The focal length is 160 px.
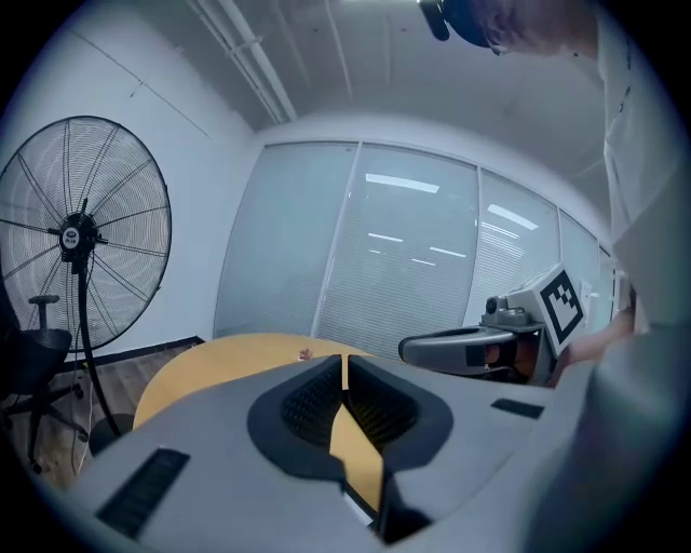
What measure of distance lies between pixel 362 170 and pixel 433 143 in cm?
74.7

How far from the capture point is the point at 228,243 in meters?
1.454

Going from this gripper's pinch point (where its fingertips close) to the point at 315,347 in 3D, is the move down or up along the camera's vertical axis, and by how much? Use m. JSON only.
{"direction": "down", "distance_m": 0.315}

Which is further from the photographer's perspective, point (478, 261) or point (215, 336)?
point (215, 336)

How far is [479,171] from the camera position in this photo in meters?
1.044

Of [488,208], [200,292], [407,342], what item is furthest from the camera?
[200,292]

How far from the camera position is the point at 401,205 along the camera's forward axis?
46.05 inches

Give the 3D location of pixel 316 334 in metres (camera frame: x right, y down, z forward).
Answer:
(-0.204, 0.443, 1.223)

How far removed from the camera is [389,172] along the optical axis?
1.203 m

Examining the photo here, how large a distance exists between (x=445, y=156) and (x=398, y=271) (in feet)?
3.750

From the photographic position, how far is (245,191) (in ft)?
4.781

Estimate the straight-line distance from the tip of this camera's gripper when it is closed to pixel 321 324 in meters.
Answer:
1.167

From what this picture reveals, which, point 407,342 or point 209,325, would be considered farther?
point 209,325

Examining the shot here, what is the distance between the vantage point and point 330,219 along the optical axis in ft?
4.159

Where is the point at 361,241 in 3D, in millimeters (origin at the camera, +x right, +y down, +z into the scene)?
(135, -271, 1209)

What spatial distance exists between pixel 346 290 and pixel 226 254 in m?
1.278

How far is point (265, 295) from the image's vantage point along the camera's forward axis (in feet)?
4.371

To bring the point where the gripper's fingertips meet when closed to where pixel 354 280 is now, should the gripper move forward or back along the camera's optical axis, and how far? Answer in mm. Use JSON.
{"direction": "forward", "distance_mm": 1088}

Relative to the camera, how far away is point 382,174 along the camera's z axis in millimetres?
1213

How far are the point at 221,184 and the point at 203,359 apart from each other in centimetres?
171.0

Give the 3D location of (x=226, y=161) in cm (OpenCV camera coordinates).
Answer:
(-122.4, -121.7, 128.1)

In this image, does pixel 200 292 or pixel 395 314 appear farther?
pixel 200 292

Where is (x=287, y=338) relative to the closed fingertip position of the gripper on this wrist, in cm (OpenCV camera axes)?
(-31.0, 28.2, 72.8)

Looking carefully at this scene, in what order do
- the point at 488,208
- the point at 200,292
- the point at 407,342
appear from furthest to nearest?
the point at 200,292 > the point at 488,208 > the point at 407,342

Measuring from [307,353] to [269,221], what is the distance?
124.2cm

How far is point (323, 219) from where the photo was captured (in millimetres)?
1279

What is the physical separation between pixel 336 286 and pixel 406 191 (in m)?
0.938
